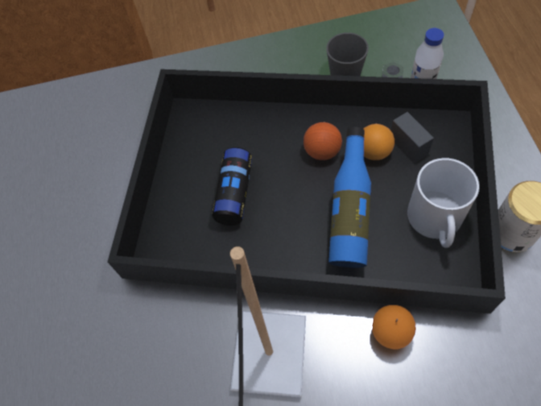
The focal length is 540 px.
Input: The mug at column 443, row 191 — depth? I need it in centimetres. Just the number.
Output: 94.0
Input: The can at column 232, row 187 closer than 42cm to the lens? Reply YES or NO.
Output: NO
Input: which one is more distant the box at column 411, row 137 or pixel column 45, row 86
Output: pixel column 45, row 86
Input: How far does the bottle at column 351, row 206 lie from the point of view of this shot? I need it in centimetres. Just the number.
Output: 86.4
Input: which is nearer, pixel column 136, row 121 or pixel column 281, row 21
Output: pixel column 136, row 121
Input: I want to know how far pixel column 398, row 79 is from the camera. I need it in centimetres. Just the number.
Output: 98.4
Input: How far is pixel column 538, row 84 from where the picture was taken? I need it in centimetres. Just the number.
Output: 199.9
